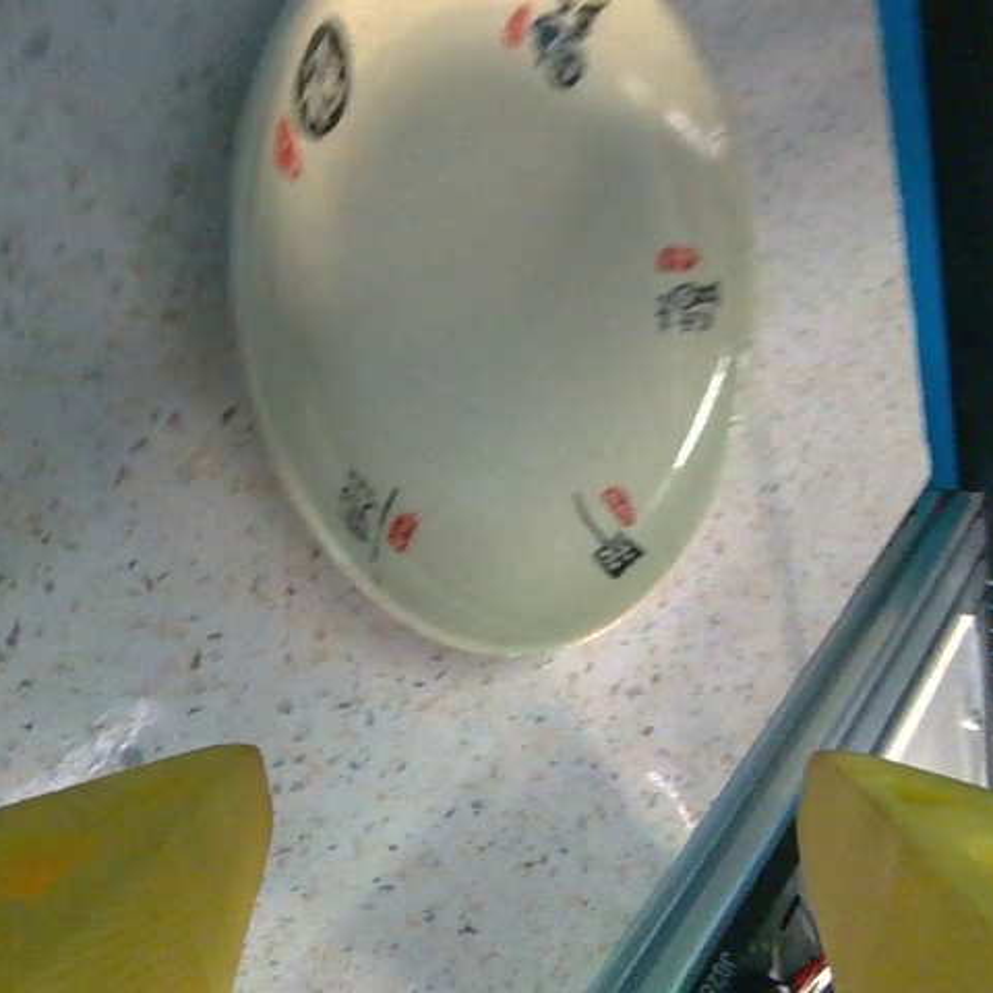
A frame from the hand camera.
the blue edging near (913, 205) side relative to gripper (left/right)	right
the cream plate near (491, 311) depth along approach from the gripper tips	11.0 centimeters
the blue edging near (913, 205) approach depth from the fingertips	31.6 centimeters
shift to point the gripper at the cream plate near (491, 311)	left: 1.0 centimeters, up: 2.8 centimeters
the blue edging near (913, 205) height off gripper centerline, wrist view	up: 2.6 centimeters
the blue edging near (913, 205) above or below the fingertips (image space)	above
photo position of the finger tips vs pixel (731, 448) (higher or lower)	lower
